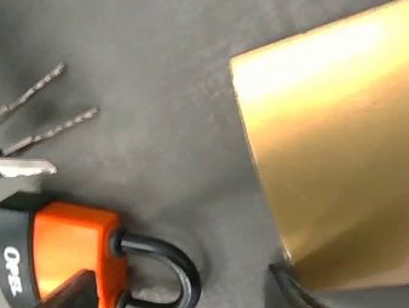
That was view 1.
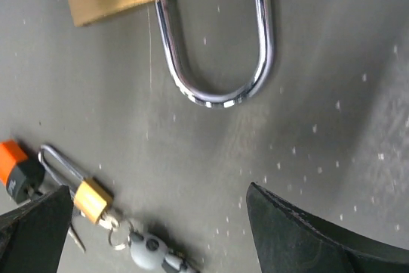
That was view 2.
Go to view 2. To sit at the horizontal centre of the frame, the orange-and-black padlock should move right.
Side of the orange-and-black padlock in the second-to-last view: left.
